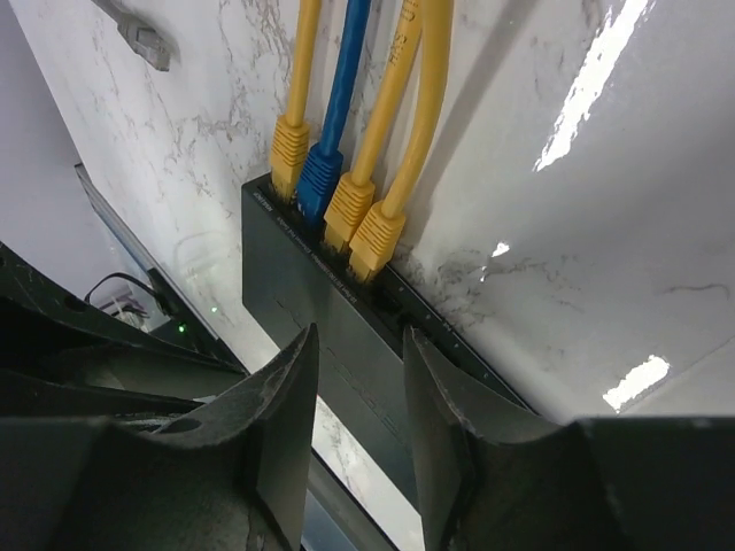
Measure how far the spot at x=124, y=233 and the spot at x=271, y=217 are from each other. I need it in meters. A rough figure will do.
0.51 m

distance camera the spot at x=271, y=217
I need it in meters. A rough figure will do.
0.17 m

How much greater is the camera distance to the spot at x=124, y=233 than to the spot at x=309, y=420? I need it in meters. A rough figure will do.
0.47 m

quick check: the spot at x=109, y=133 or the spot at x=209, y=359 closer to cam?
The spot at x=209, y=359

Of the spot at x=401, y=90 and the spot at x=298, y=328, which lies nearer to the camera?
The spot at x=401, y=90

